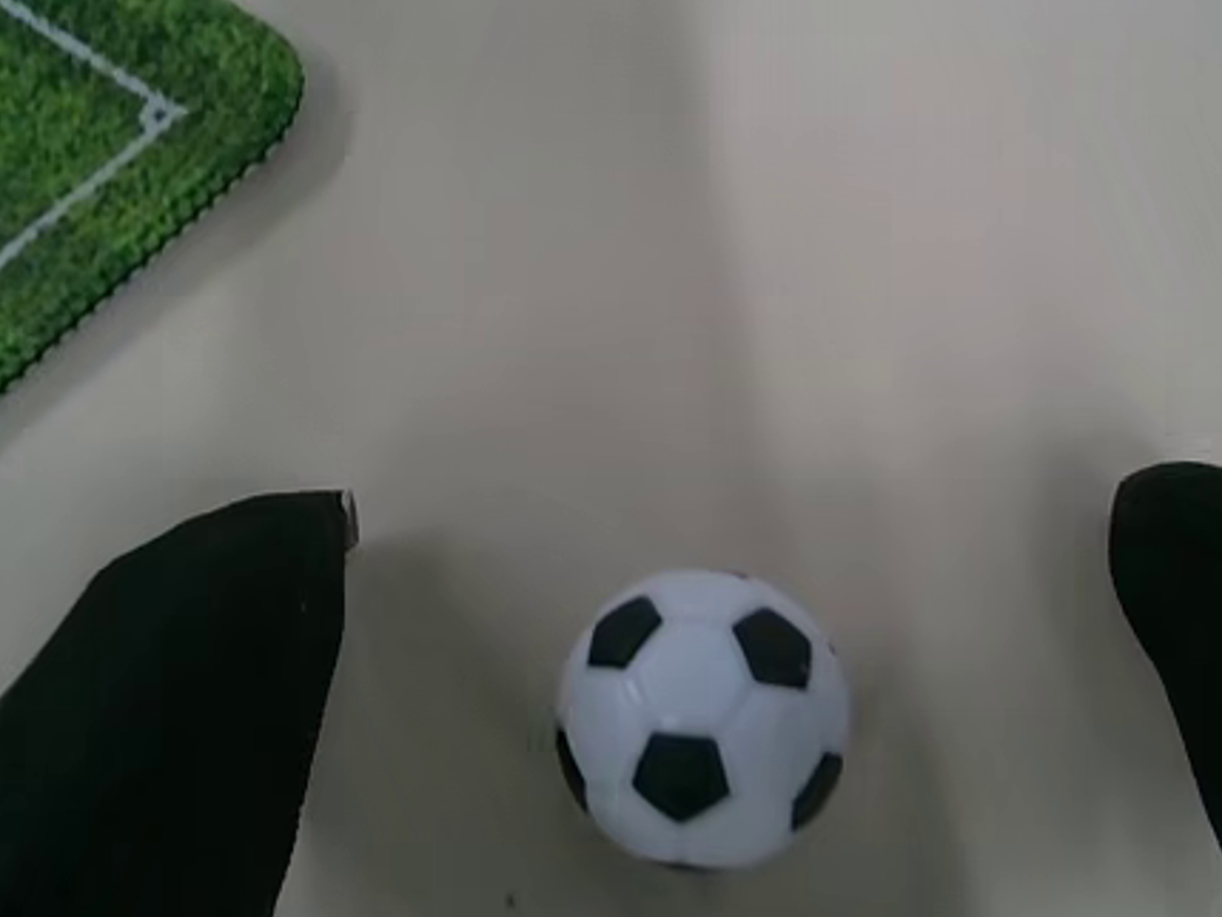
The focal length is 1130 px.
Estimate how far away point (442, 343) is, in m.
0.117
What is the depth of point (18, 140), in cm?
12.0
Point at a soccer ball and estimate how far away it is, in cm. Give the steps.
Location: (702, 719)
Edges: (703, 570), (703, 870)
Apparent size = 870 − 570 = 300 px
True size ≈ 2.3 cm
Depth = focal length × true size ÷ apparent size = 1130 × 2.3 ÷ 300 = 8.7 cm
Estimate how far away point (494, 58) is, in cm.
13.4
